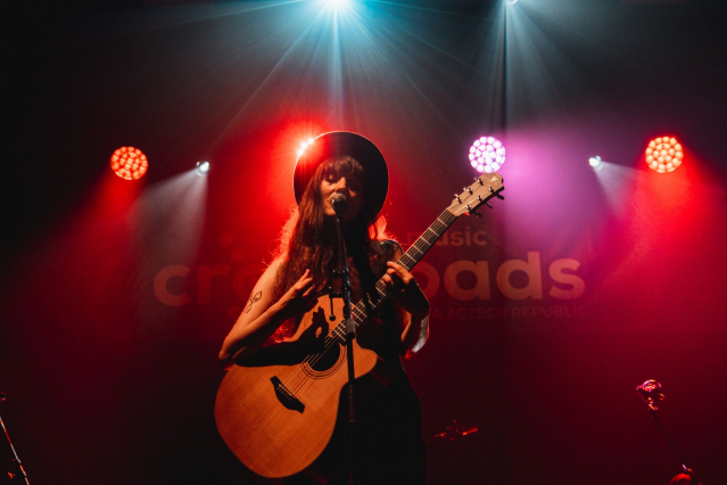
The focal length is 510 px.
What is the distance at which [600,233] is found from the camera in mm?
6335

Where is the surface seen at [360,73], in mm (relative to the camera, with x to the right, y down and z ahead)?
(-47, -2154, 6555)

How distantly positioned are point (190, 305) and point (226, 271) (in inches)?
23.0

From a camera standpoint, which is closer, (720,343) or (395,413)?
(395,413)

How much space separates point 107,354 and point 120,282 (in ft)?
2.75

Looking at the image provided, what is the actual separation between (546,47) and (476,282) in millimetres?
3110

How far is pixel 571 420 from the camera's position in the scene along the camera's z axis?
5.86 meters

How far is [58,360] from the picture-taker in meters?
5.81

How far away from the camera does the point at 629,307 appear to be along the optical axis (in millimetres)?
6124

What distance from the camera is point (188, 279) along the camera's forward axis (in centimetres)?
609

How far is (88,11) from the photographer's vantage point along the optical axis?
5.89m

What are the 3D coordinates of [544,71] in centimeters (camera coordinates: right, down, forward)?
(231, -219, 663)

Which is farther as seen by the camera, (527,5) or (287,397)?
(527,5)

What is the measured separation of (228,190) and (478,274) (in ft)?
10.6

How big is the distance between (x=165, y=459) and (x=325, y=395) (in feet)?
14.9

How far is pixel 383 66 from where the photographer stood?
21.5 ft

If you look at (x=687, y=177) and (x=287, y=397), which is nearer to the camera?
(x=287, y=397)

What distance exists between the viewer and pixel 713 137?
6534 mm

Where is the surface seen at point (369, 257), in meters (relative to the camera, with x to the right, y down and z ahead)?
(0.02, 0.07, 2.29)

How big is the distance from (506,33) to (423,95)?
4.10 feet

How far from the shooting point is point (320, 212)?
8.13ft
